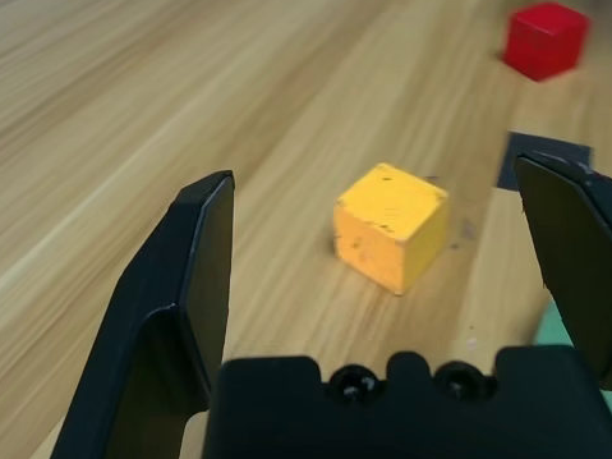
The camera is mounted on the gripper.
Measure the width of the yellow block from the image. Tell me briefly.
In reality, the yellow block is 0.056 m wide.
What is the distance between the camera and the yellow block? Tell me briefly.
The camera is separated from the yellow block by 0.219 m.
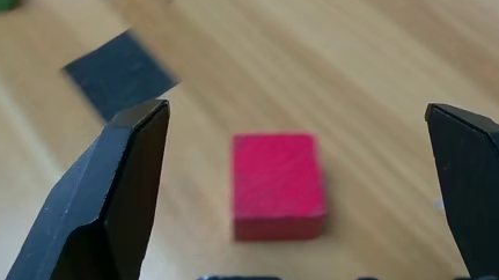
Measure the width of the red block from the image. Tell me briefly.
In reality, the red block is 0.041 m wide.
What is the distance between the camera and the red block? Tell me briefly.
The camera is separated from the red block by 0.199 m.
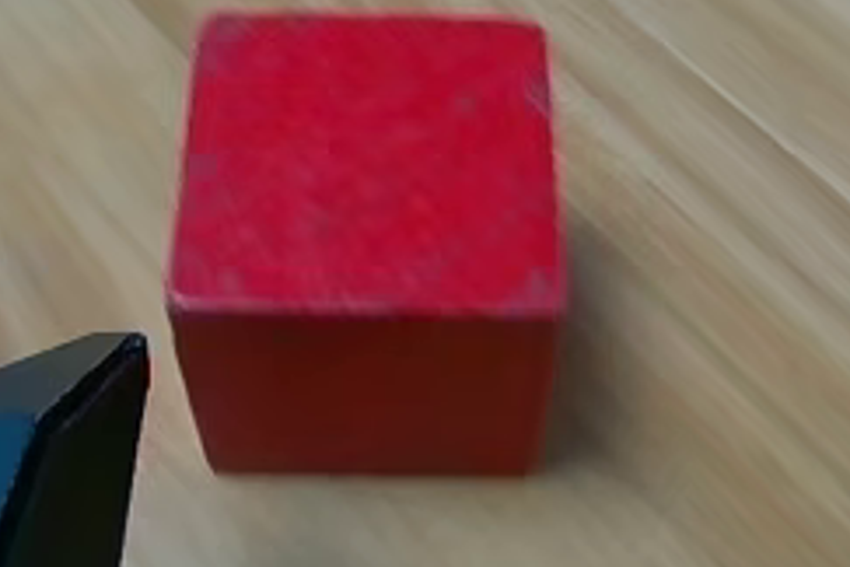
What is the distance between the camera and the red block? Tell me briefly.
The camera is separated from the red block by 0.137 m.
